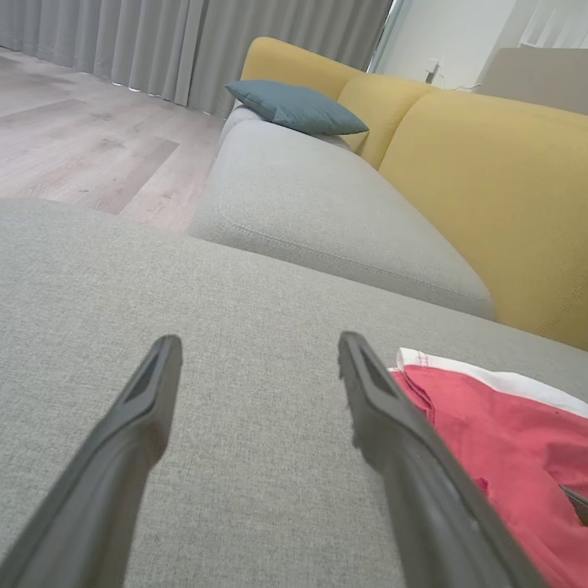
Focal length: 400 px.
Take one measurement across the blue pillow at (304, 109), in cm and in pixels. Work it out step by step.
Actual size ≈ 66.1 cm
Edges: (226, 85), (367, 129)
Apparent size = √((367 − 226)² + (129 − 85)²) = 148 px
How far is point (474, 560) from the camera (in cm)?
5.5
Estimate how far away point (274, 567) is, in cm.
18.4
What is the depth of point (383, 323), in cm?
39.7
